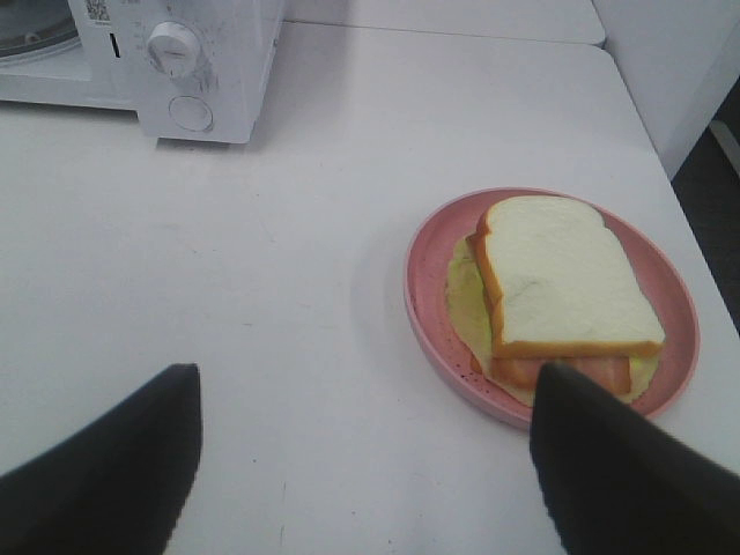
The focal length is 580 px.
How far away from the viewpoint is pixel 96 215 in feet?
1.553

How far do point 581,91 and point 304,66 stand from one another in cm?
30.4

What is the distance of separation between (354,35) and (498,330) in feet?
1.461

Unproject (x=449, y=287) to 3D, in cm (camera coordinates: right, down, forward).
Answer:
(5.9, 2.4, 42.9)

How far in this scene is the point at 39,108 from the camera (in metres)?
0.552

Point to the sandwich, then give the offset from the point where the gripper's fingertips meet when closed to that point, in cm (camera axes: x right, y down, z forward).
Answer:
(561, 289), offset (12.9, -0.8, 27.0)

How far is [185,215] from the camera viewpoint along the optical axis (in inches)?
18.90

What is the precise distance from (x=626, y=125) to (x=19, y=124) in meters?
0.592

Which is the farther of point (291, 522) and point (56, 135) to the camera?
point (56, 135)

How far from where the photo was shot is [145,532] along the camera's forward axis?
0.092 meters

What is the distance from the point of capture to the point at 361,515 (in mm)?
340

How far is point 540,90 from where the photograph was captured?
634 mm

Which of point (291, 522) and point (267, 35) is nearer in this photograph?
point (291, 522)

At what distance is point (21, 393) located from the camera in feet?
1.225

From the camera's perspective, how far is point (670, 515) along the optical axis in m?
0.073

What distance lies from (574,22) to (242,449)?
2.143 ft

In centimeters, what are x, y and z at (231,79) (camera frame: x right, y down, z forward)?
(-11.0, -14.2, 46.6)

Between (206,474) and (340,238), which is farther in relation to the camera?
(340,238)
